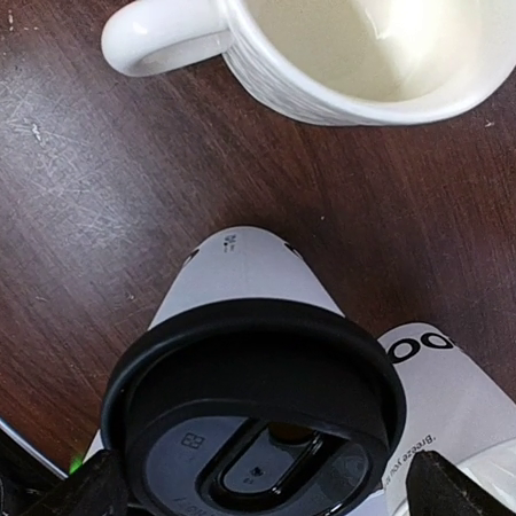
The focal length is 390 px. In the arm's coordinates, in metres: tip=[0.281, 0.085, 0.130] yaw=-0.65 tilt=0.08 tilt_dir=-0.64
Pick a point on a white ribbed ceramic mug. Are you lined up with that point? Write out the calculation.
White ribbed ceramic mug: pixel (327, 62)
Spot straight below the gripper: (268, 475)
Error right in the picture: about 0.038 m
Error up in the picture: about 0.110 m
Picture right, in the arm's axes = (cos(yaw), sin(yaw)) = (cos(-0.65), sin(-0.65)) = (0.796, -0.605)
Picture up, in the arm's axes = (-sin(yaw), cos(yaw)) = (0.605, 0.796)
Move = error right * picture right + error up * picture up = 0.038 * (0.796, -0.605) + 0.110 * (0.605, 0.796) = (0.097, 0.065) m
Goal = tip + move = (0.281, 0.085) + (0.097, 0.065) = (0.378, 0.150) m
Distance to move = sqrt(0.097^2 + 0.065^2) = 0.117 m
Lined up (within 0.02 m)? 0.117 >= 0.02, so no
